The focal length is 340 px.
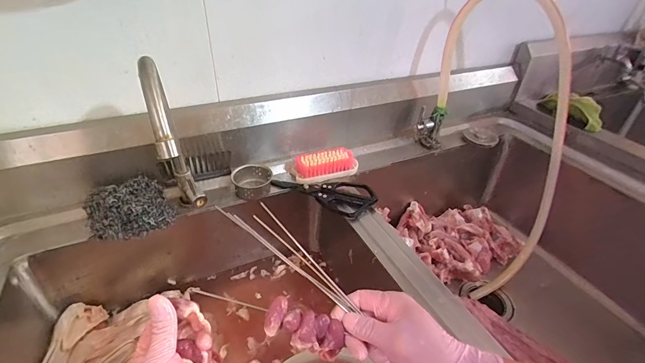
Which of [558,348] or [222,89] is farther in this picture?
[558,348]

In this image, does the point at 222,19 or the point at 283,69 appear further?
the point at 283,69

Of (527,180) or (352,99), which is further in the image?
(527,180)

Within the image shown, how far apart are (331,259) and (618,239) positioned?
0.686 m

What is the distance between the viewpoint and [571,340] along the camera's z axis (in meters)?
0.810

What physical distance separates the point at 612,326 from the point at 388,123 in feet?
2.252

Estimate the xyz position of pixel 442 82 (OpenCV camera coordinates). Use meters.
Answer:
(0.263, -0.218, 0.750)

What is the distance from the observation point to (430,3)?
73.3 centimetres

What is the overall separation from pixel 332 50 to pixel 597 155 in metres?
0.668

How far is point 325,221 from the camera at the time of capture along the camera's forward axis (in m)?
0.754

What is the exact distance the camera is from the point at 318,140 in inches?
30.18

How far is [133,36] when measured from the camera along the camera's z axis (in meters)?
0.528

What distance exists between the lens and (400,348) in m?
0.338

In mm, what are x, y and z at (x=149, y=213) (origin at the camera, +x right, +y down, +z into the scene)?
(-282, 53, 555)

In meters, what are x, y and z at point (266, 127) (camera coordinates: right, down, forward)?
(-0.113, -0.108, 0.681)

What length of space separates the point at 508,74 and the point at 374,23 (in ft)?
1.420

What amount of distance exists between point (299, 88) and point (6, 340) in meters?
0.613

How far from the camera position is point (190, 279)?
701 millimetres

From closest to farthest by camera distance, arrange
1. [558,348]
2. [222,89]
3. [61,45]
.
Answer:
[61,45], [222,89], [558,348]

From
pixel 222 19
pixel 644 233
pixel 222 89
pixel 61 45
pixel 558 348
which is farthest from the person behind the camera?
pixel 558 348

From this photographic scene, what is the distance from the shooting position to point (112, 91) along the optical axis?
55.0 cm

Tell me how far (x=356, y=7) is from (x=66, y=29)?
50.7cm

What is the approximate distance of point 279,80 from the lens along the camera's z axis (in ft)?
2.263
